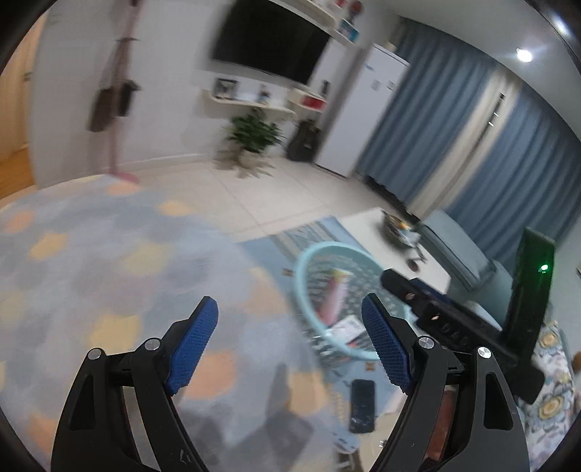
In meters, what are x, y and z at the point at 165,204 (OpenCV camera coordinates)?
(-0.162, -0.047, 0.254)

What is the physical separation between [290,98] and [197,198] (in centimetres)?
134.2

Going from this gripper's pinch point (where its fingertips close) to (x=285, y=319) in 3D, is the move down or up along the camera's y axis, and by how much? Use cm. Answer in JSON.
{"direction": "down", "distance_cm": 4.4}

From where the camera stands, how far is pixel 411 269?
1.017 metres

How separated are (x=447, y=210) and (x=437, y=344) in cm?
276.2

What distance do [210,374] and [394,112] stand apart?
2.942 m

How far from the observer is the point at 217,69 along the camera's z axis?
4.044ft

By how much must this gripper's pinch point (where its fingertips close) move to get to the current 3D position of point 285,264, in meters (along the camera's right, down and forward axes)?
(-0.019, 0.045, 0.606)

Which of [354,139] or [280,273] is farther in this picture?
[354,139]

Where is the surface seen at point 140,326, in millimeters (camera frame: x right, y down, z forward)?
(-128, 74, 149)

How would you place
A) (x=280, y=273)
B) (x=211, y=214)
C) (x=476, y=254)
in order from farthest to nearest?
1. (x=476, y=254)
2. (x=211, y=214)
3. (x=280, y=273)

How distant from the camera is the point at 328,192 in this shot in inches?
86.96

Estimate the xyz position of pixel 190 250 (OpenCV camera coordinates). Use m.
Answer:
(-0.109, 0.011, 0.225)

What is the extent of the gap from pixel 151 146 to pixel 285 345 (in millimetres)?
1757

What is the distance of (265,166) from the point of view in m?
2.115

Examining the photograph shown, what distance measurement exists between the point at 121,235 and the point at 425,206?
2.791 m

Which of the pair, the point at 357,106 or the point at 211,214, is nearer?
the point at 211,214

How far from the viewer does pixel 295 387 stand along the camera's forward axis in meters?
0.168

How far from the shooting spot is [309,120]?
88.74 inches

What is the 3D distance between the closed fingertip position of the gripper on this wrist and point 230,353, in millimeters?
89

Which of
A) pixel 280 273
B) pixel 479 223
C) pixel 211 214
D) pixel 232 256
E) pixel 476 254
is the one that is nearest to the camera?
pixel 232 256

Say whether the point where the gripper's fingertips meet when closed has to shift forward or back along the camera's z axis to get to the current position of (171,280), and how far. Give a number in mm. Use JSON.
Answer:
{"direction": "forward", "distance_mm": 62}

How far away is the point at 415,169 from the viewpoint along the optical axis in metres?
2.278

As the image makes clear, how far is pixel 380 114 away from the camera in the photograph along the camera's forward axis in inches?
81.33

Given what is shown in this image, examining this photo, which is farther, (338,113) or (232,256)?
(338,113)

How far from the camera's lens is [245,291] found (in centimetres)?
22.0

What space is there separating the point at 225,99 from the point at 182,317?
69.01 inches
